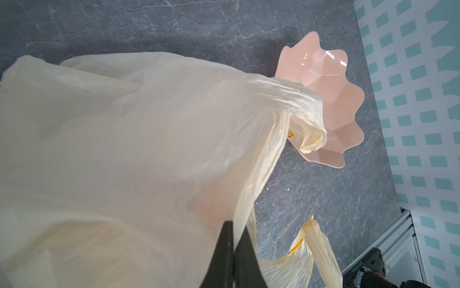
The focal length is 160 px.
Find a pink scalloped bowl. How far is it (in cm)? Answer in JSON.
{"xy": [315, 66], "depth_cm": 37.1}
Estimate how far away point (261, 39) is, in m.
0.355
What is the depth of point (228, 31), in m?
0.322
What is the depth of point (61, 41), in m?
0.215
